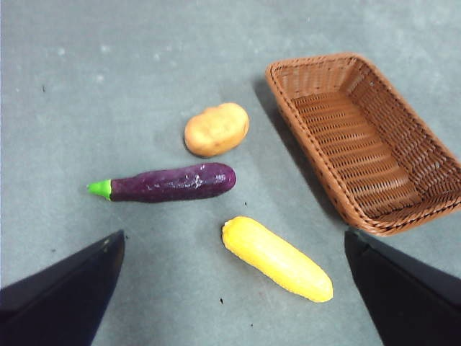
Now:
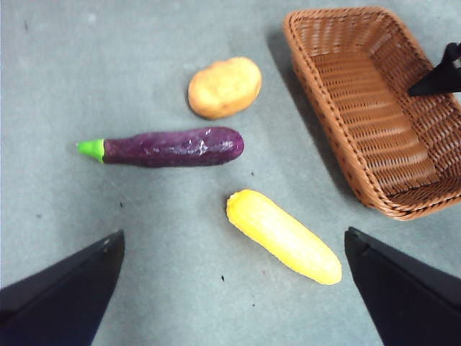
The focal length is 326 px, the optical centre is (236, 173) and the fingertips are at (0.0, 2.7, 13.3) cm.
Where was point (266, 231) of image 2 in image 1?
[259, 253]
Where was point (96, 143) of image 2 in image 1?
[104, 183]
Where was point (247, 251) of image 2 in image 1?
[243, 275]
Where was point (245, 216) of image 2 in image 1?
[239, 240]
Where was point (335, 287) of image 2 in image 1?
[329, 305]
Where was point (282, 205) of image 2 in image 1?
[274, 230]
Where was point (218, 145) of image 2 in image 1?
[212, 179]
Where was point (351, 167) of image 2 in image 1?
[334, 192]
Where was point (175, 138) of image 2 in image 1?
[173, 174]
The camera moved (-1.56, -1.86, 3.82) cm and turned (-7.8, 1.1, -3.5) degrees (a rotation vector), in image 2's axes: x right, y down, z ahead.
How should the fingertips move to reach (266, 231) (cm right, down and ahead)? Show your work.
In image 1: (259, 253)
Lens distortion: small
Without the rotation = (259, 253) rotated by (7.8, -1.1, 3.5) degrees = (249, 208)
Disparity in y = 208 - 231 = -23 px
Pixels from centre = 208 - 173 = 35 px
Depth = (focal length * move down - pixels from centre * move ahead) / disparity = (326 * (-1.86) - 35 * 3.82) / (-23) = (-606.36 - 133.7) / (-23) = -740.06 / (-23) = 32.2 cm
Right of the camera = (x - centre x) * depth / focal length = (266 - 236) * 32.2 / 326 = 3.0 cm
Down from the camera = (y - centre y) * depth / focal length = (231 - 173) * 32.2 / 326 = 5.7 cm
Offset = (right, down, depth) - fingertips = (3.0, 5.7, 32.2) - (0.0, 2.7, 13.3) = (3.0, 3.0, 18.9) cm
Would the fingertips close on that exact spot? no
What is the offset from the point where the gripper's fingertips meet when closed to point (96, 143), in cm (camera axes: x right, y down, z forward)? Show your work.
In image 1: (104, 183)
Lens distortion: small
Without the rotation = (104, 183) rotated by (7.8, -1.1, 3.5) degrees = (97, 130)
Disparity in y = 130 - 143 = -13 px
Pixels from centre = 130 - 173 = -43 px
Depth = (focal length * move down - pixels from centre * move ahead) / disparity = (326 * (-1.86) - (-43) * 3.82) / (-13) = (-606.36 - (-164.26)) / (-13) = -442.1 / (-13) = 34.0 cm
Right of the camera: about -14.4 cm
Down from the camera: about -3.2 cm
Offset = (right, down, depth) - fingertips = (-14.4, -3.2, 34.0) - (0.0, 2.7, 13.3) = (-14.4, -5.9, 20.7) cm
Would the fingertips close on that exact spot? no
